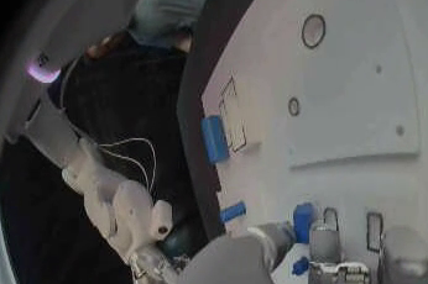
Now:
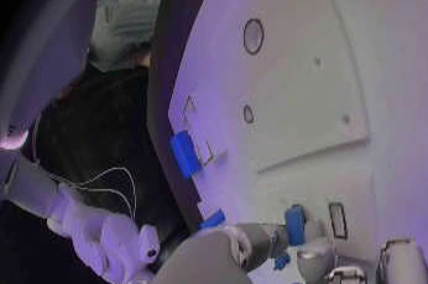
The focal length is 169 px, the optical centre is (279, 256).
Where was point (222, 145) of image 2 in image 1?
[257, 134]
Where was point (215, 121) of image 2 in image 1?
[255, 108]
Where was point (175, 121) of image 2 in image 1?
[208, 105]
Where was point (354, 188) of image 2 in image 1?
[397, 201]
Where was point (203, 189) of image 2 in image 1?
[226, 178]
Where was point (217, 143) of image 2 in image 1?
[252, 132]
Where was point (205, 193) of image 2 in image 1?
[228, 182]
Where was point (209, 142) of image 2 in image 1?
[245, 129]
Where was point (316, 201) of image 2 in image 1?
[352, 209]
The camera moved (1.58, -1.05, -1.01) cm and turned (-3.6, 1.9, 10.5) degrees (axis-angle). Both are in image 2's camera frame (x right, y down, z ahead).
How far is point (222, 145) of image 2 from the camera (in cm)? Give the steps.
Match in image 1: (257, 134)
Lens distortion: too large to triangulate
Estimated depth ≈ 17.1 cm
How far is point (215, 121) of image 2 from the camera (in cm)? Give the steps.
Match in image 1: (255, 108)
Lens distortion: too large to triangulate
Estimated depth ≈ 15.3 cm
